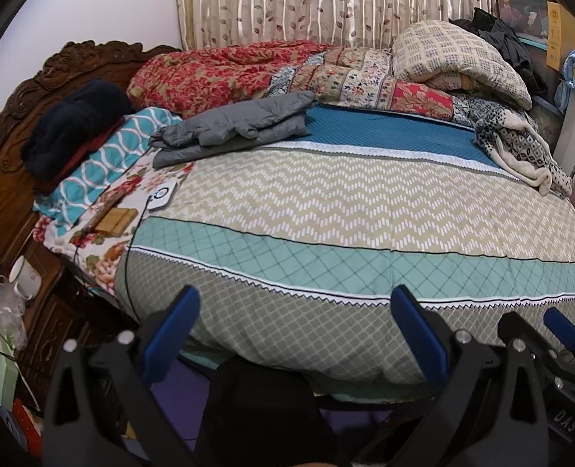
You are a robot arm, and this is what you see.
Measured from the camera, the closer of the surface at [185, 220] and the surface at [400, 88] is the surface at [185, 220].
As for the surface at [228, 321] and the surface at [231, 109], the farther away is the surface at [231, 109].
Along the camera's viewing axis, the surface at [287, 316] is 26.8 cm out.
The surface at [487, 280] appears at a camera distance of 24.8 cm.
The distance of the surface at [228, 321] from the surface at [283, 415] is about 14.0 cm.
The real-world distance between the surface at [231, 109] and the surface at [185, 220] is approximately 38.5 cm.
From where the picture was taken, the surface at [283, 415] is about 21.9 cm away.
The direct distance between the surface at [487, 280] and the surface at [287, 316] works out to 30.2 cm.
